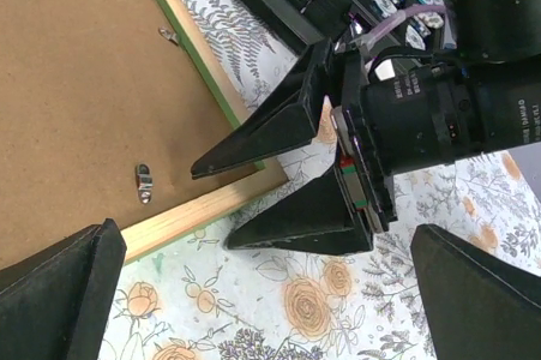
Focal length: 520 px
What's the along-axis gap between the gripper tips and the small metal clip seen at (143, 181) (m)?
0.096 m

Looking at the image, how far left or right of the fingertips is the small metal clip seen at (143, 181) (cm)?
Left: 7.0 cm

